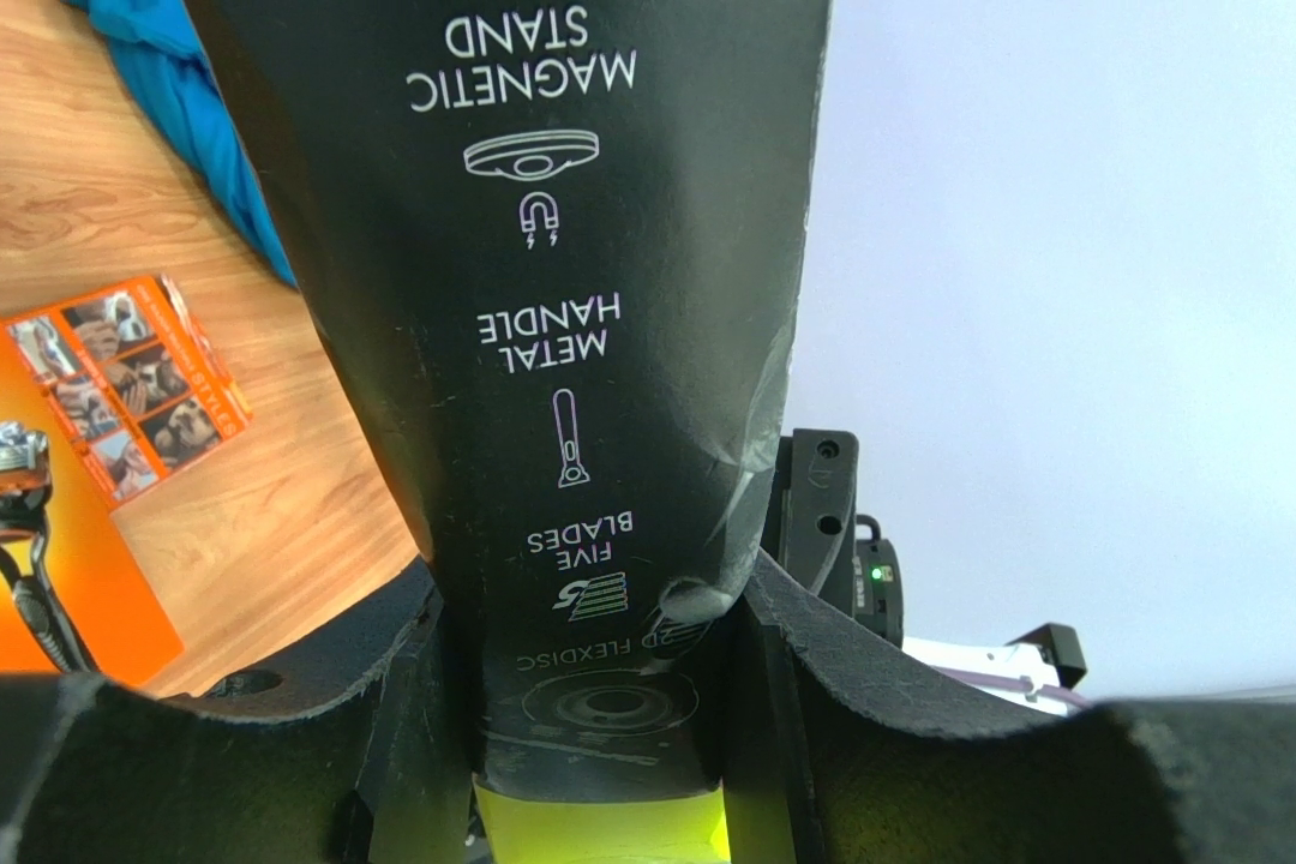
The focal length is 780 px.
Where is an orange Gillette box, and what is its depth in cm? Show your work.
Position in the image: (136, 382)
Endpoints: (86, 294), (184, 468)
Span in the image = sqrt((184 - 86)^2 + (468 - 294)^2) = 200 px
Actual span ≈ 9.9 cm
Depth = focal length * actual span / span in the image = 780 * 9.9 / 200 = 38.6 cm
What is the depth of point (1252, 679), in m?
0.690
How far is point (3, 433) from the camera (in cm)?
32.1
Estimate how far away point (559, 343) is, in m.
0.073
